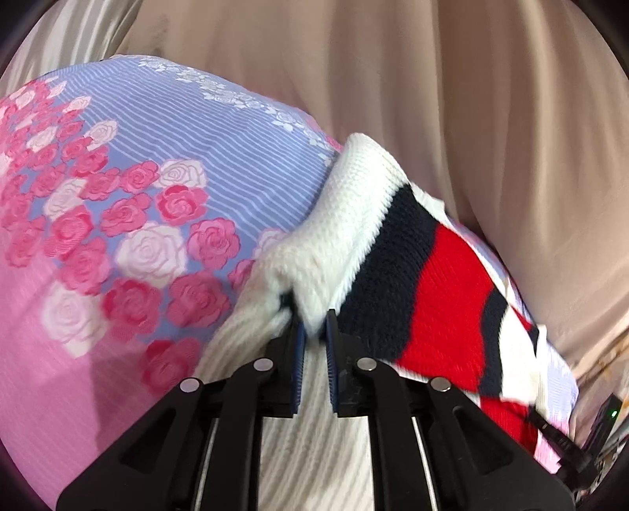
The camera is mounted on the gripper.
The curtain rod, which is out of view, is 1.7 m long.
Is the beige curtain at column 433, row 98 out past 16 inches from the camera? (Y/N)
N

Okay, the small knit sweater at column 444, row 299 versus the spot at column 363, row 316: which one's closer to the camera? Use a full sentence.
In the depth comparison of the small knit sweater at column 444, row 299 and the spot at column 363, row 316, the closer one is the spot at column 363, row 316.

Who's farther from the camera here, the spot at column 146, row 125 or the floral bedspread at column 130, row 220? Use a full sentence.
In terms of distance to the camera, between the spot at column 146, row 125 and the floral bedspread at column 130, row 220 the larger belongs to the spot at column 146, row 125.

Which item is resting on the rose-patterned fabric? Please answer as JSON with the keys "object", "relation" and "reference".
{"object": "knitted item", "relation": "on", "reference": "rose-patterned fabric"}

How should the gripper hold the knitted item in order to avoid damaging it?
Gently, without snagging the yarn.

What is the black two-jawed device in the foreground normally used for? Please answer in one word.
Gripping

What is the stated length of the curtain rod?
1.7 m

